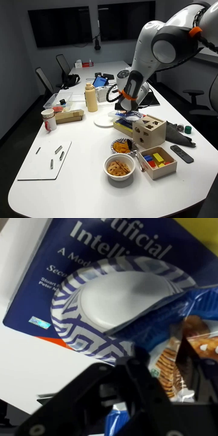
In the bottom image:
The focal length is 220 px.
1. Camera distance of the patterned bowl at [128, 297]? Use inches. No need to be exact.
9 in
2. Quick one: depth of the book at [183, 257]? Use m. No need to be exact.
0.20 m
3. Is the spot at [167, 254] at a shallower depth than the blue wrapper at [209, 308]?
nope
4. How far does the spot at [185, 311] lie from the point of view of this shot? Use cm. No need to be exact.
15 cm
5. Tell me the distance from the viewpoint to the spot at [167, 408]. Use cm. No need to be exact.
8 cm
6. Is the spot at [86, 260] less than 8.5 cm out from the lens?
nope
